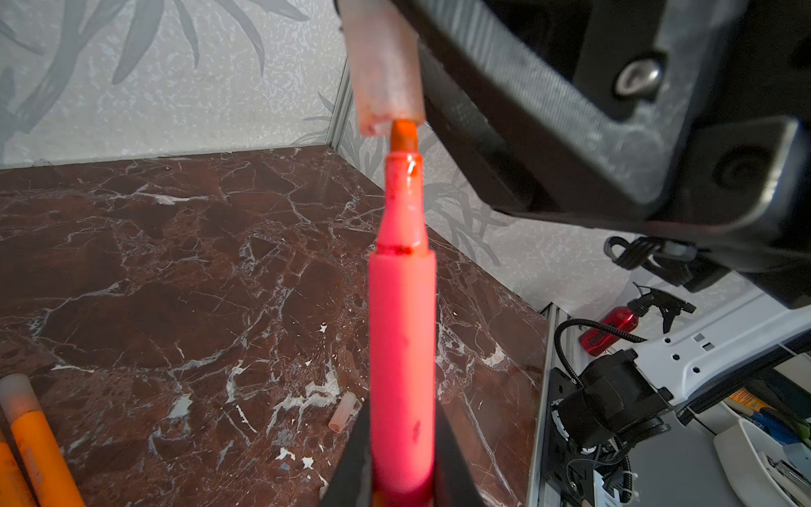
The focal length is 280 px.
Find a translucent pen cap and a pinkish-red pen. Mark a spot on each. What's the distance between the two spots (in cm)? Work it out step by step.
Translucent pen cap: at (386, 66), depth ≈ 5.8 cm
Pinkish-red pen: at (402, 334), depth ≈ 5.8 cm
Gap across the image ≈ 5.1 cm
Depth gap = 5.8 - 5.8 = 0.0 cm
Distance = √(gap across the image² + depth gap²) = √(5.1² + 0.0²) = 5.1 cm
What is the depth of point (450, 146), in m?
0.088
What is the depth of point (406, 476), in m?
0.063
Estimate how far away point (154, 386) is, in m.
0.258
